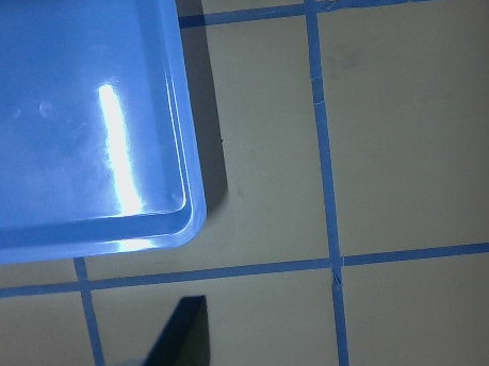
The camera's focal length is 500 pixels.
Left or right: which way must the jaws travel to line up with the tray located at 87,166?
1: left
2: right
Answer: 1
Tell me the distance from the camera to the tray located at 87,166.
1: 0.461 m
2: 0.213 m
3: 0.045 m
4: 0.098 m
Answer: 1
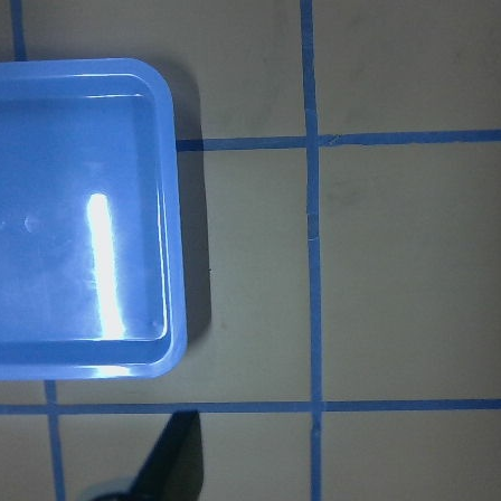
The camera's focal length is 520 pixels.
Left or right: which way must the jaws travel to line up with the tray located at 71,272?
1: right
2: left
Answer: 2
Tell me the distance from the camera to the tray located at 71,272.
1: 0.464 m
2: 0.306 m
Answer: 1
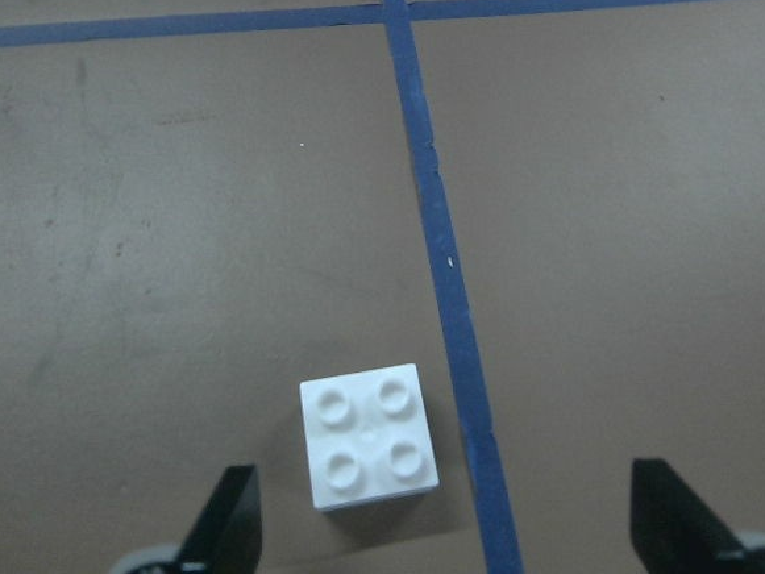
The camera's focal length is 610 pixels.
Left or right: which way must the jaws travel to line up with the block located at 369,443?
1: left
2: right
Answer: 1
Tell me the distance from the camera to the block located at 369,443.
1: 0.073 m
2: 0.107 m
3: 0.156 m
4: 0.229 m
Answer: 3
